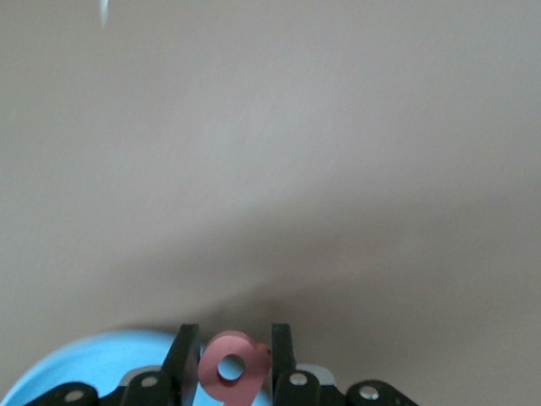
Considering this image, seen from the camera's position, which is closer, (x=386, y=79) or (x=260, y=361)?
(x=260, y=361)

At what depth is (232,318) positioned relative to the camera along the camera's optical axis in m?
0.27

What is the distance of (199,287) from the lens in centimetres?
26.8

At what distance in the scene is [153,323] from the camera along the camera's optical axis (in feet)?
0.88

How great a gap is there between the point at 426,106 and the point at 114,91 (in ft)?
0.66

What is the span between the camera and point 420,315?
26.9 cm

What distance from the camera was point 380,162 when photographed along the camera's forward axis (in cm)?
26.4

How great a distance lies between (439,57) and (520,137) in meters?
0.07

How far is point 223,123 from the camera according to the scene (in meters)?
0.26

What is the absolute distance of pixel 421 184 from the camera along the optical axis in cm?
26.5

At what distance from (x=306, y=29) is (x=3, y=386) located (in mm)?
310

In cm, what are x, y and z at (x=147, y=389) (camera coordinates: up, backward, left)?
(-5.2, -11.3, 3.4)

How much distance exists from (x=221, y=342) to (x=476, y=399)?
0.21m

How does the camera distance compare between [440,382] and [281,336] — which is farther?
[440,382]

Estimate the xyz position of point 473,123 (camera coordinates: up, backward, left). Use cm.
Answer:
(5.1, -26.3, -13.0)

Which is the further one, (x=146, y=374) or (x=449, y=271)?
(x=449, y=271)

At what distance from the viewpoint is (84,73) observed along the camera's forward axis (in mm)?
262
